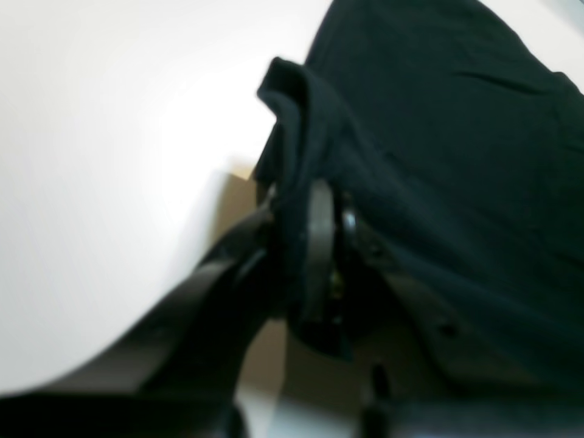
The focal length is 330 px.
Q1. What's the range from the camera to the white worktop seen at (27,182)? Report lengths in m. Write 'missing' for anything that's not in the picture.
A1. Approx. 0.179 meters

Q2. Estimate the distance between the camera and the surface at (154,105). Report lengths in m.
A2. Approx. 0.211 meters

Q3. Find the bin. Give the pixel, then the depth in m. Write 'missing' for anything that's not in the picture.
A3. missing

